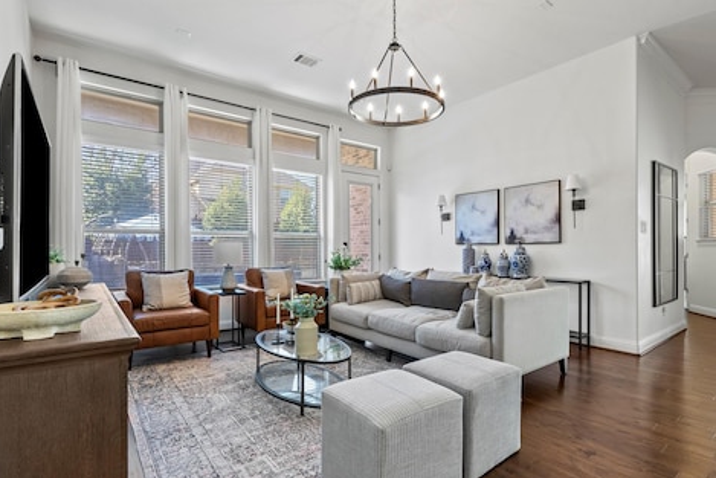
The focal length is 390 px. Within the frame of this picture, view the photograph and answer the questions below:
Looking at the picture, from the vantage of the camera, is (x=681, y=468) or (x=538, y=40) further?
(x=538, y=40)

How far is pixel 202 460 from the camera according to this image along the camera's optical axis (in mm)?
2214

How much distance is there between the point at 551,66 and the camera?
4646 millimetres

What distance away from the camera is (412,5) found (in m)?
3.61

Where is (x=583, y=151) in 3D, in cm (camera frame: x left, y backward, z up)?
(-265, -436, 101)

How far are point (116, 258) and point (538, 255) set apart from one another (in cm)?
512

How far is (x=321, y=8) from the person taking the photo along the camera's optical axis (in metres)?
3.76

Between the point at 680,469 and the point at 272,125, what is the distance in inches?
230

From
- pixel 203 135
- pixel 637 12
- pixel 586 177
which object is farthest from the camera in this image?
pixel 203 135

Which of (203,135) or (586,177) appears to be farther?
(203,135)

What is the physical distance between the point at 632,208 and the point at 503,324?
2.35m

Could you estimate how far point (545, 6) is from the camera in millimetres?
3521

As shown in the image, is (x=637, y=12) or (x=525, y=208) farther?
(x=525, y=208)

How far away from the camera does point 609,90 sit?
4.11 metres

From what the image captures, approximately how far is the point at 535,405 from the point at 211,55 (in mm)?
4951

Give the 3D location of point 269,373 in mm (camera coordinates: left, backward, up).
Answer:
(744, -3497, -1179)

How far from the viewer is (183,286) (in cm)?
457

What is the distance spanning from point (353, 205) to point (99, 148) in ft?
11.6

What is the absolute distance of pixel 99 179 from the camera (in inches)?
193

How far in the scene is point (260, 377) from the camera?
333 cm

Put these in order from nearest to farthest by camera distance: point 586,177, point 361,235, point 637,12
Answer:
point 637,12 → point 586,177 → point 361,235

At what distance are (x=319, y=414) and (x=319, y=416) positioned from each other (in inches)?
1.3

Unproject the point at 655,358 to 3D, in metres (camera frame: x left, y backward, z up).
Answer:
(-3.09, -3.72, -1.23)
